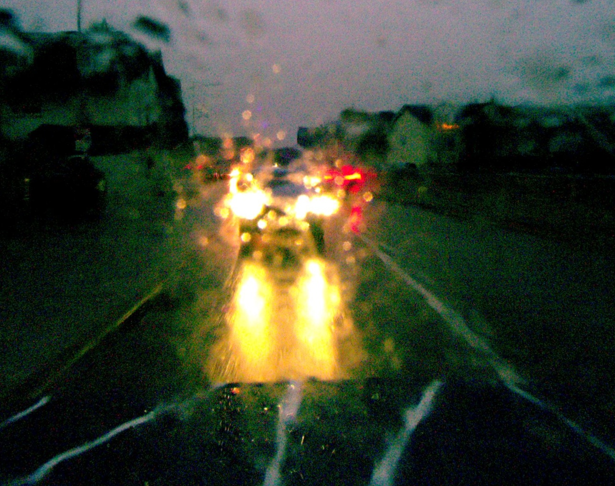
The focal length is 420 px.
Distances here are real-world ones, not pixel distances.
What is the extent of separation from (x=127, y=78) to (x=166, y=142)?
5.39m

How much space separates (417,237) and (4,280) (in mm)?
7791

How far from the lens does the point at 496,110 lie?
1762 inches

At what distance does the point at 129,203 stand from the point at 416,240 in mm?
13094

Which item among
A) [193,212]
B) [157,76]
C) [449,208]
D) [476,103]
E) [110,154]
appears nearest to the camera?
[449,208]

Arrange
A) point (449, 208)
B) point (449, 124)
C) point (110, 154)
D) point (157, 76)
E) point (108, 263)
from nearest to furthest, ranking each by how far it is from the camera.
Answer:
point (108, 263) → point (449, 208) → point (110, 154) → point (157, 76) → point (449, 124)

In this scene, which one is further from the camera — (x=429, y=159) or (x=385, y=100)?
(x=385, y=100)

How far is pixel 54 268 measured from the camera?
684 centimetres

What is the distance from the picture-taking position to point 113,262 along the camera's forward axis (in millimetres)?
7371

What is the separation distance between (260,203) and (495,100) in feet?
145

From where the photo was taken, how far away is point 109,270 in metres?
6.89

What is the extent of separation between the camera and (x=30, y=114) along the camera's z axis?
22960 millimetres

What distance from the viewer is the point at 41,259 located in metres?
7.34

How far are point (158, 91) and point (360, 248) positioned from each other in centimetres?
2962

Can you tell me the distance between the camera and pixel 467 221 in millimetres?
11648

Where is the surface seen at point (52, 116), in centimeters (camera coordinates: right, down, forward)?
(-1498, -741, 2327)

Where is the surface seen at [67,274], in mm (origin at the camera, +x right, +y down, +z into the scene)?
(-3723, 461, 6556)

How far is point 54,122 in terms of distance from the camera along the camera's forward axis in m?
23.2

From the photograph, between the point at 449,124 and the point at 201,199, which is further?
the point at 449,124

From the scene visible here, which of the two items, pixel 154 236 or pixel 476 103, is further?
pixel 476 103

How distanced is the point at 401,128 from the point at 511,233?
51.0 meters

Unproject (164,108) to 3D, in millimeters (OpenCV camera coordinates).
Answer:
(-12184, -11388, 33932)

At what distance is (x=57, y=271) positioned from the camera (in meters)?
6.67
